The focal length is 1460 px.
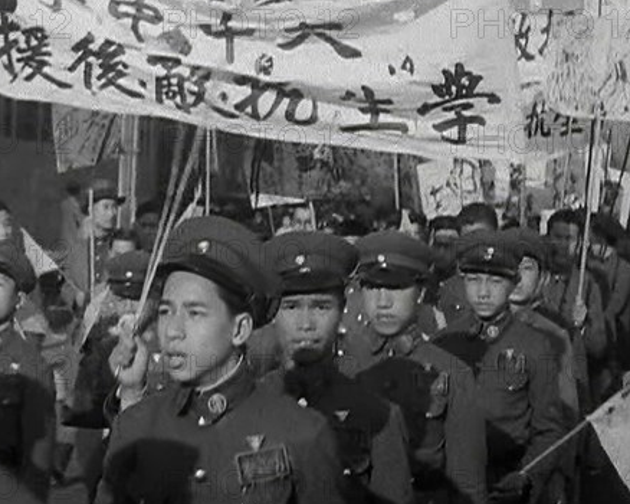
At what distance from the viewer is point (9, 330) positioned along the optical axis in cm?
587

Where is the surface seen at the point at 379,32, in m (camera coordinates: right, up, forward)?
(0.29, 1.01, 6.73)

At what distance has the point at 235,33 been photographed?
21.3 feet

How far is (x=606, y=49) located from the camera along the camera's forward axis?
8845 mm

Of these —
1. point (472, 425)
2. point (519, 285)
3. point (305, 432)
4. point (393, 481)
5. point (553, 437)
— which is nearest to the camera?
point (305, 432)

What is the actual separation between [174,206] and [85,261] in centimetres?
415

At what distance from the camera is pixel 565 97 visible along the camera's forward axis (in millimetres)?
9065

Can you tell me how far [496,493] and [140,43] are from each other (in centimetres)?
243

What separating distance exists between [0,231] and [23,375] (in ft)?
9.90

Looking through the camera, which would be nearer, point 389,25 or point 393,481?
point 393,481

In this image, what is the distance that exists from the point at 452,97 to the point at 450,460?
212 centimetres

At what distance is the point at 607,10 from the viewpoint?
8990mm

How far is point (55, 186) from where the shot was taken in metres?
15.6

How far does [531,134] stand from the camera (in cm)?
1101

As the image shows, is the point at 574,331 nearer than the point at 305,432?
No

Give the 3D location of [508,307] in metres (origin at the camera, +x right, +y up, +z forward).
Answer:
(0.87, -0.25, 6.60)

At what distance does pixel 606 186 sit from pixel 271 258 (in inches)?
331

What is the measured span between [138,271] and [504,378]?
72.6 inches

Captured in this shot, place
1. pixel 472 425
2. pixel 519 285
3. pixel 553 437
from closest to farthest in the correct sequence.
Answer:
pixel 472 425, pixel 553 437, pixel 519 285

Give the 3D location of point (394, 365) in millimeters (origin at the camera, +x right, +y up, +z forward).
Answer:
(287, -405, 5265)

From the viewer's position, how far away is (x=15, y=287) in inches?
237

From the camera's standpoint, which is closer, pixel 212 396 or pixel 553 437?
pixel 212 396

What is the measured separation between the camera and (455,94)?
21.7 feet
